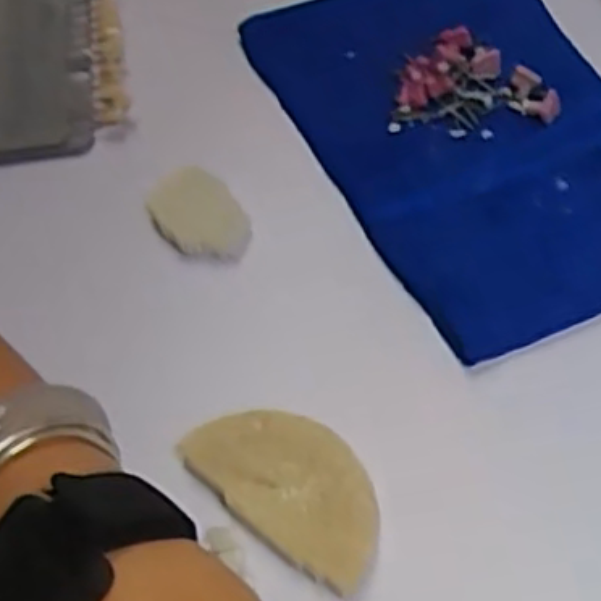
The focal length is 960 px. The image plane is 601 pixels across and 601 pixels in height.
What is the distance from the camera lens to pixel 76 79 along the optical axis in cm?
47.4

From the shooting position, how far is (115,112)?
0.45 metres

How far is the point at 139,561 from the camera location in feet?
0.81

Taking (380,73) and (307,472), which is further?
(380,73)

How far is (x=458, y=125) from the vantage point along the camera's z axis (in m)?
0.43

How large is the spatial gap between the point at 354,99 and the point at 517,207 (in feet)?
0.33

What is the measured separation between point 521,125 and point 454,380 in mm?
213

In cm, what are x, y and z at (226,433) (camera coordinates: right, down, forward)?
(-2.6, 4.7, 34.1)

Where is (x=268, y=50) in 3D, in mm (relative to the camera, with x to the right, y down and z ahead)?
(-16, -124, 472)

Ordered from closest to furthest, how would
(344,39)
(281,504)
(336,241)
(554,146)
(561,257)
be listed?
1. (281,504)
2. (561,257)
3. (554,146)
4. (344,39)
5. (336,241)

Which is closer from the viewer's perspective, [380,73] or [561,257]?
[561,257]

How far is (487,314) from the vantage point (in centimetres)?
37.0

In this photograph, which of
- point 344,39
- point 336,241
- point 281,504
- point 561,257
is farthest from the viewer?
point 336,241

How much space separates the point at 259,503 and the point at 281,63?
232mm

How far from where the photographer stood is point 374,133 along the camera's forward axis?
1.445 feet

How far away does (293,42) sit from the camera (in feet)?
1.54

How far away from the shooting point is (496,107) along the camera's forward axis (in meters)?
0.44

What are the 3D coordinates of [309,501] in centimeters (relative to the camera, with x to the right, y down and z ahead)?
(0.3, 6.8, 32.7)

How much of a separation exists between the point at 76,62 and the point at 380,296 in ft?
0.78

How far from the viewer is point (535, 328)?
0.37m

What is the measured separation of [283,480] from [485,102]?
20.9 centimetres

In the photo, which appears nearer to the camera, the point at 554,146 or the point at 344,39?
the point at 554,146

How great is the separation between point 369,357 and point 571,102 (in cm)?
23.0
